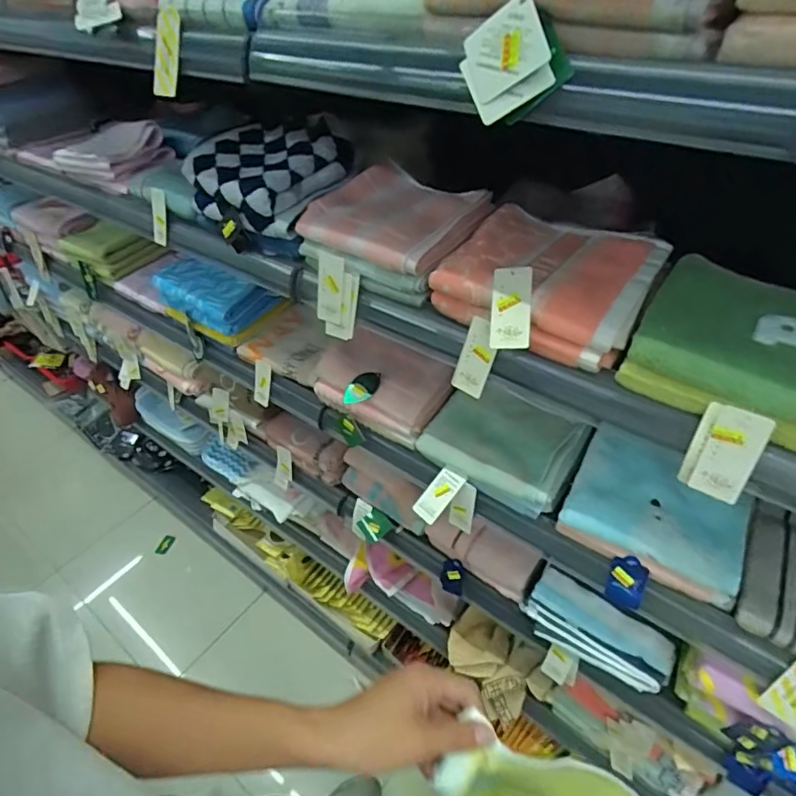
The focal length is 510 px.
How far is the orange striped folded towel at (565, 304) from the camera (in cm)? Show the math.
Opposite edges: (434, 269), (625, 346)
Physical size ≈ 21.2 cm
Size in the image = sqrt((625 - 434)^2 + (346 - 269)^2) = 206 px
Depth = focal length * physical size / size in the image = 510 * 21.2 / 206 = 52.5 cm
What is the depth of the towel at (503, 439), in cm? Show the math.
Opposite edges: (441, 409), (571, 478)
Physical size ≈ 20.3 cm
Size in the image = sqrt((571 - 441)^2 + (478 - 409)^2) = 147 px
Depth = focal length * physical size / size in the image = 510 * 20.3 / 147 = 70.4 cm
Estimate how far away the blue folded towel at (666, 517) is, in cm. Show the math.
Opposite edges: (575, 476), (745, 552)
Physical size ≈ 21.7 cm
Size in the image = sqrt((745 - 575)^2 + (552 - 476)^2) = 186 px
Depth = focal length * physical size / size in the image = 510 * 21.7 / 186 = 59.5 cm
